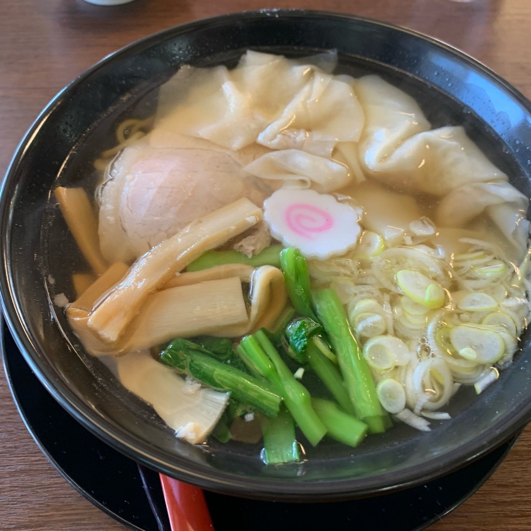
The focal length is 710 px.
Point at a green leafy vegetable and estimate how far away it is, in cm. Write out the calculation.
Pixel: (350, 359)
Endpoints: (322, 289), (378, 432)
Apparent size = sqrt((378 - 322)^2 + (432 - 289)^2) = 154 px
Actual size: about 5.4 cm
Depth = focal length * actual size / apparent size = 710 * 5.4 / 154 = 24.9 cm
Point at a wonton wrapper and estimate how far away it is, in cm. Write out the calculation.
Pixel: (436, 163)
Endpoints: (356, 93), (528, 235)
Apparent size = sqrt((528 - 356)^2 + (235 - 93)^2) = 223 px
Actual size: about 9.5 cm
Depth = focal length * actual size / apparent size = 710 * 9.5 / 223 = 30.2 cm
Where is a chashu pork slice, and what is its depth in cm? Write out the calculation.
Pixel: (168, 190)
Endpoints: (100, 220), (262, 149)
Apparent size = sqrt((262 - 100)^2 + (220 - 149)^2) = 177 px
Actual size: about 7.1 cm
Depth = focal length * actual size / apparent size = 710 * 7.1 / 177 = 28.5 cm
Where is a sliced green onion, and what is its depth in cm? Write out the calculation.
Pixel: (477, 343)
Endpoints: (449, 334), (503, 352)
Apparent size = sqrt((503 - 449)^2 + (352 - 334)^2) = 57 px
Actual size: about 2.0 cm
Depth = focal length * actual size / apparent size = 710 * 2.0 / 57 = 24.9 cm
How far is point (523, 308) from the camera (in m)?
0.267
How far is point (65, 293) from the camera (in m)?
0.264
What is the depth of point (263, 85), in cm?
32.0
